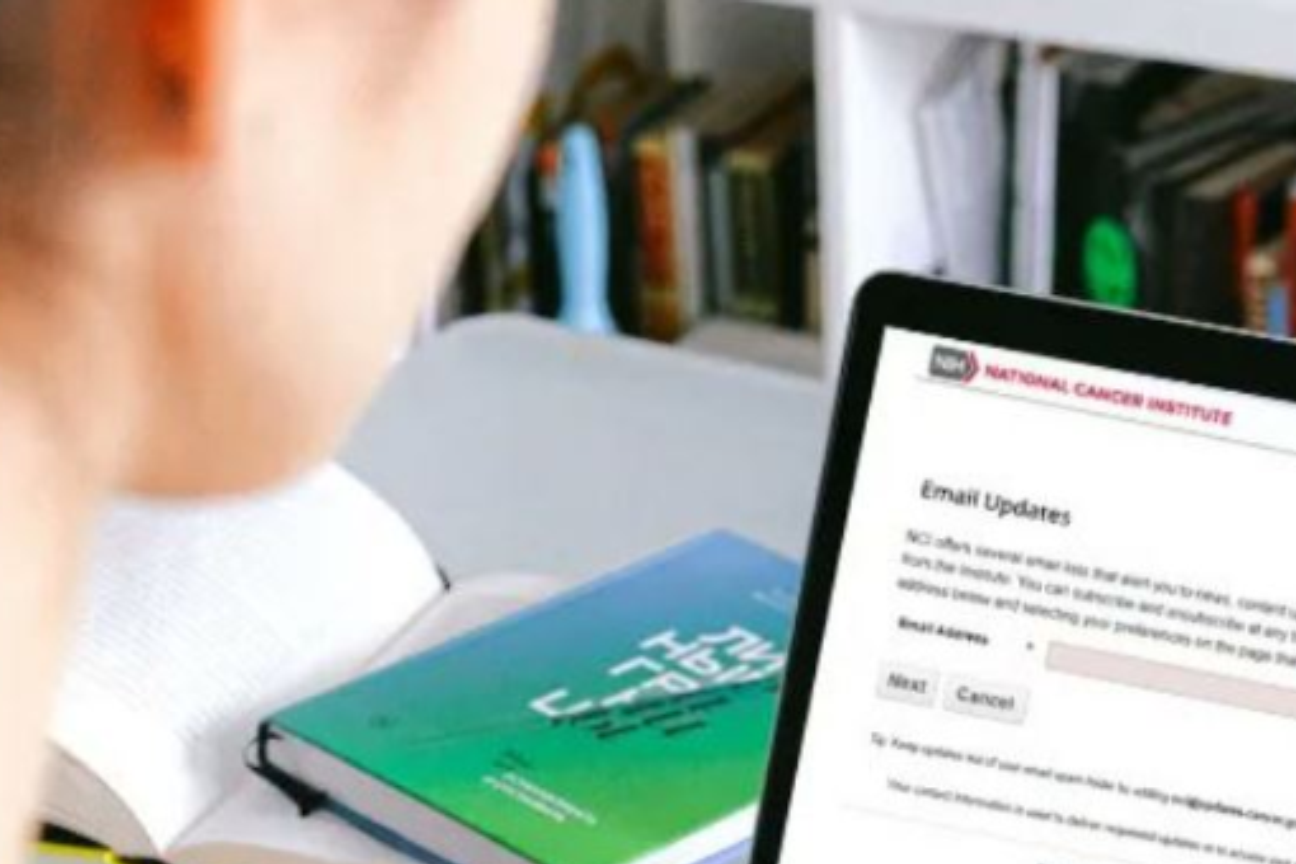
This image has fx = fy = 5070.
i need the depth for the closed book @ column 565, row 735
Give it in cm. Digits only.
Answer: 182.2
